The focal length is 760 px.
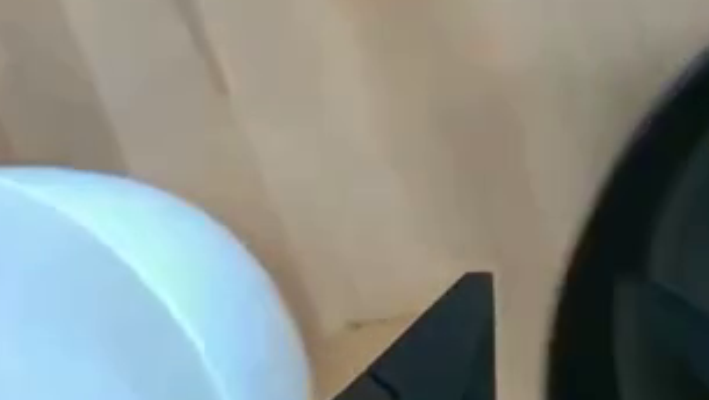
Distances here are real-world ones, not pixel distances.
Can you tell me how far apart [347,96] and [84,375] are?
0.148 metres

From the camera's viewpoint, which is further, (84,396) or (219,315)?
(84,396)

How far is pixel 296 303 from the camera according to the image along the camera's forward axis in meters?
0.250

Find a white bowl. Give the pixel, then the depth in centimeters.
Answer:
[17,331], 28.8 centimeters

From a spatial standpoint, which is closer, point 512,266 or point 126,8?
point 512,266

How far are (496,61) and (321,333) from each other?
10.4cm

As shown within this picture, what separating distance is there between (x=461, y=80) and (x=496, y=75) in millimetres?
10

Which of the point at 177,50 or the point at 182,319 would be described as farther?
the point at 177,50

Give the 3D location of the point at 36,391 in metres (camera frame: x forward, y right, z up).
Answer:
(0.297, -0.111, -0.068)

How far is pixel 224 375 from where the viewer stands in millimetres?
198

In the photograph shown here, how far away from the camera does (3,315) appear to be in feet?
0.932

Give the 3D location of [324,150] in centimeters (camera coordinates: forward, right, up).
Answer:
(23.3, -0.8, 1.5)

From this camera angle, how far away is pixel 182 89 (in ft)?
0.821

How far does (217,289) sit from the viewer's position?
0.215m

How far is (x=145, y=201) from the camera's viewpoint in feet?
0.765

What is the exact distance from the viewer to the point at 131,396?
11.36 inches

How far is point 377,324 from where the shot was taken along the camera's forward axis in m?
0.239

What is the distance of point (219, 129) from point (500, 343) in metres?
0.109
